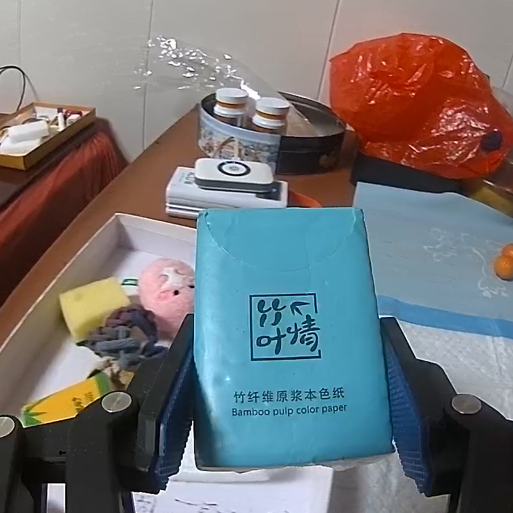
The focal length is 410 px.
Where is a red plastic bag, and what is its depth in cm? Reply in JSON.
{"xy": [416, 98], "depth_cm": 57.6}
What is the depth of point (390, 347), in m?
0.10
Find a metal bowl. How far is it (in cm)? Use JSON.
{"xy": [508, 196], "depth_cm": 59.4}
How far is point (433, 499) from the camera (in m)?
0.24
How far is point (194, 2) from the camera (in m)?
0.73
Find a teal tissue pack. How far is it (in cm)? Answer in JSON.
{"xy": [292, 387], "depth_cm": 9.1}
